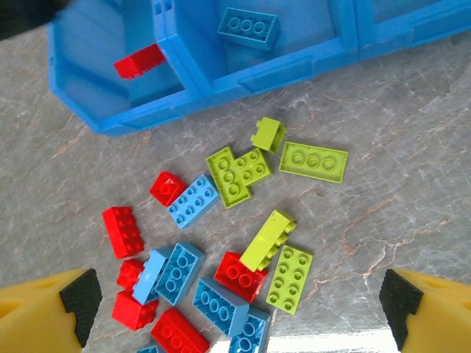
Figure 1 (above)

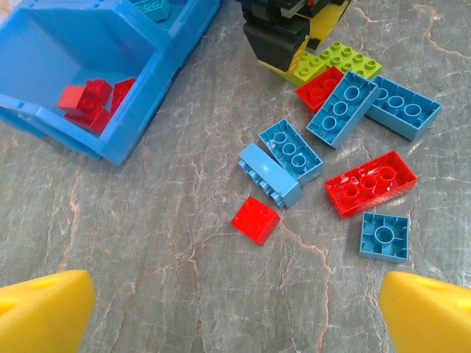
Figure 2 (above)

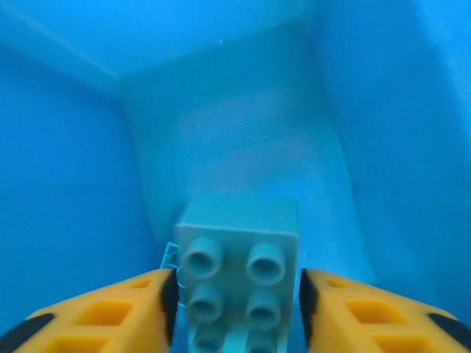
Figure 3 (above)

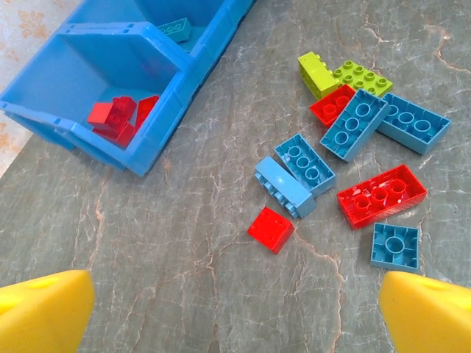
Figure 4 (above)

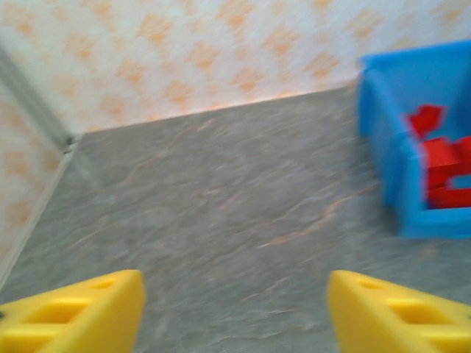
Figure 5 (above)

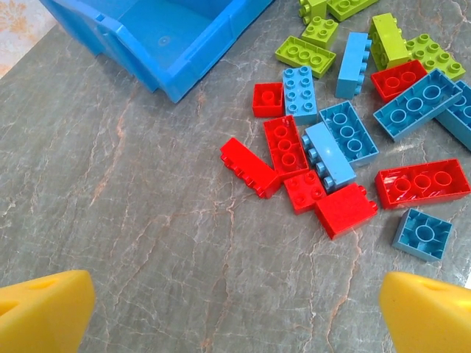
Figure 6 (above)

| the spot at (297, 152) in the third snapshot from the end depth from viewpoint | 30.3 centimetres. |
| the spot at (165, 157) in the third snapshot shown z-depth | 18.7 centimetres. |
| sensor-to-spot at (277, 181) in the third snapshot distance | 17.6 centimetres. |
